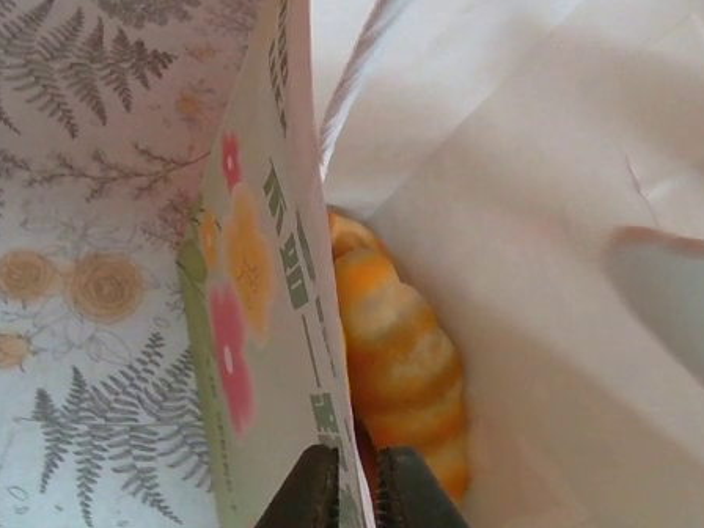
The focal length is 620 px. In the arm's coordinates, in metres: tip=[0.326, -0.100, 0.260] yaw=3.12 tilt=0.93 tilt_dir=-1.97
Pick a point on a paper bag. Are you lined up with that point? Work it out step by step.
Paper bag: at (535, 113)
Going straight down, the gripper lands at: (142, 498)
Gap right in the picture ≈ 0.101 m
Gap up in the picture ≈ 0.133 m
Picture right, in the arm's axes = (cos(yaw), sin(yaw)) = (cos(3.12), sin(3.12)) = (-1.000, 0.022)
Picture up, in the arm's axes = (-sin(yaw), cos(yaw)) = (-0.022, -1.000)
Move = gap right × picture right + gap up × picture up = 0.101 × (-1.000, 0.022) + 0.133 × (-0.022, -1.000) = (-0.104, -0.131) m
Target = tip + move = (0.326, -0.100) + (-0.104, -0.131) = (0.222, -0.231) m
Distance to move = √((-0.104)² + (-0.131)²) = 0.167 m
Lined up (within 0.02 m)? 0.167 ≥ 0.02, so no
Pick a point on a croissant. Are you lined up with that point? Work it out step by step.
Croissant: at (406, 366)
Going straight down, the gripper lands at: (142, 498)
Gap right in the picture ≈ 0.093 m
Gap up in the picture ≈ 0.054 m
Picture right, in the arm's axes = (cos(yaw), sin(yaw)) = (cos(3.12), sin(3.12)) = (-1.000, 0.022)
Picture up, in the arm's axes = (-sin(yaw), cos(yaw)) = (-0.022, -1.000)
Move = gap right × picture right + gap up × picture up = 0.093 × (-1.000, 0.022) + 0.054 × (-0.022, -1.000) = (-0.094, -0.052) m
Target = tip + move = (0.326, -0.100) + (-0.094, -0.052) = (0.232, -0.152) m
Distance to move = √((-0.094)² + (-0.052)²) = 0.107 m
Lined up (within 0.02 m)? 0.107 ≥ 0.02, so no
